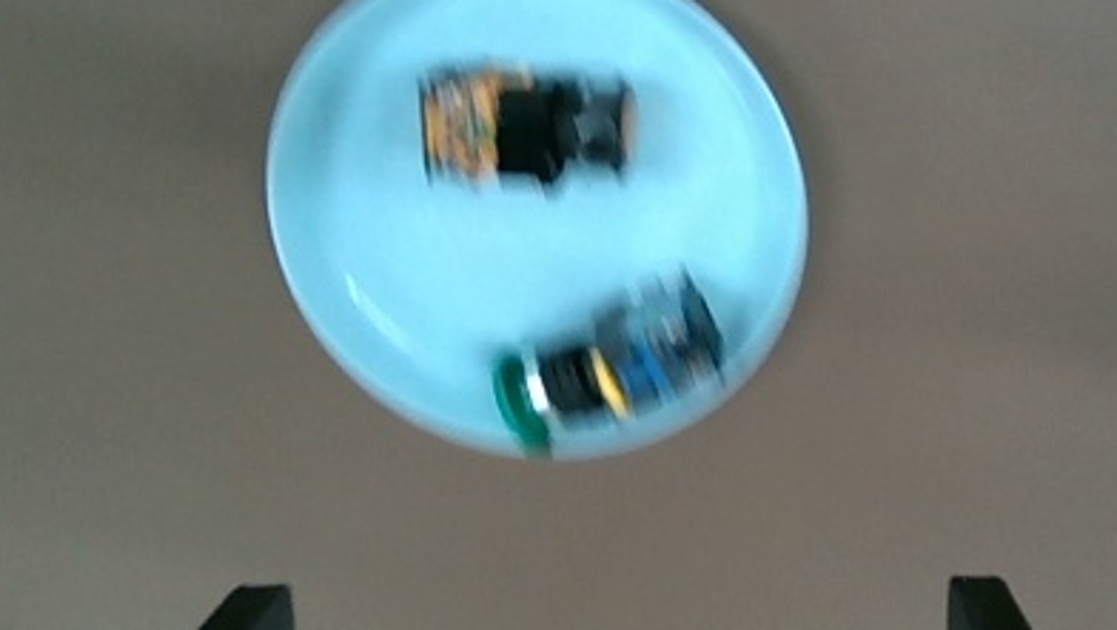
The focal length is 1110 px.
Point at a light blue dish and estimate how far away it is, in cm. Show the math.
Position in the image: (420, 277)
Edge pixels: (269, 200), (804, 200)
Apparent size = 804 - 269 = 535 px
Real size ≈ 18.6 cm
Distance from the camera = focal length × real size / apparent size = 1110 × 18.6 / 535 = 38.6 cm
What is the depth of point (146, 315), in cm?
41.5
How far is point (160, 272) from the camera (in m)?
0.409
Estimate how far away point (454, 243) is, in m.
0.400
